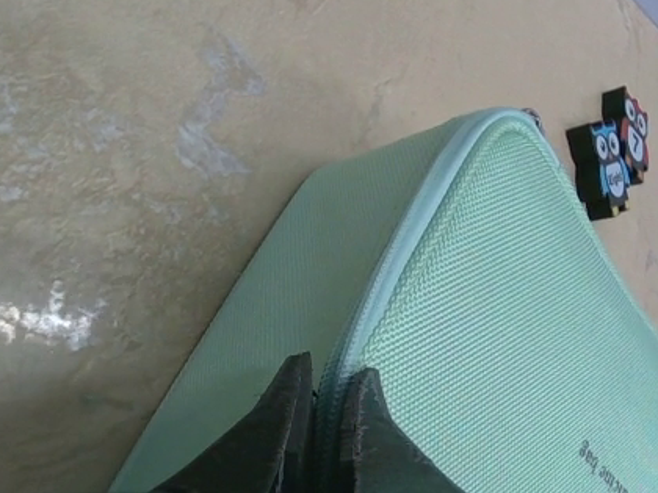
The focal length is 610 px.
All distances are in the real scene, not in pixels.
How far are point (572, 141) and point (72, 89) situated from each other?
1.125 ft

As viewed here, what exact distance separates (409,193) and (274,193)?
81 millimetres

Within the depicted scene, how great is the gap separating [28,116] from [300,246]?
0.297ft

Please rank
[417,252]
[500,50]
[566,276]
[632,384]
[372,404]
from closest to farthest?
[372,404], [417,252], [566,276], [632,384], [500,50]

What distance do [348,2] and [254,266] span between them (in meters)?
0.147

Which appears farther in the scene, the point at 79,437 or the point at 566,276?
the point at 566,276

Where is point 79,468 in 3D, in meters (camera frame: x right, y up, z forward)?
(-0.074, -0.066, 0.182)

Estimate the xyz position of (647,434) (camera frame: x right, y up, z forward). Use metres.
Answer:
(0.130, -0.076, 0.237)

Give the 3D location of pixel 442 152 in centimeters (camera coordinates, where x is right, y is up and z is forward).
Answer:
(3.4, 2.8, 18.0)

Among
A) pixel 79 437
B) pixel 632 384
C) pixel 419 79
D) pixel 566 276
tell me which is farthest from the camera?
pixel 419 79

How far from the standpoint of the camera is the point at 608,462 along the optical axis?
0.213 metres

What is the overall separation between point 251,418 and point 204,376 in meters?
0.086

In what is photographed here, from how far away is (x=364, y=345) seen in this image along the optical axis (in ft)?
0.462

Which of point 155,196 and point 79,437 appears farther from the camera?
point 155,196

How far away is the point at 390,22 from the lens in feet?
1.024

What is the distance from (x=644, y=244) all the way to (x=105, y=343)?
0.459 meters

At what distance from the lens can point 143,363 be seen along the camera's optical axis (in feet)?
0.657

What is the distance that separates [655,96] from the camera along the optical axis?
56.9cm

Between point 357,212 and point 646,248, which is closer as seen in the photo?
point 357,212

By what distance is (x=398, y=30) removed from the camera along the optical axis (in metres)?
0.315

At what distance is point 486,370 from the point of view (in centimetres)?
17.2

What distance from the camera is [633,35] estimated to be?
0.552 metres

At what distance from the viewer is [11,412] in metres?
0.173
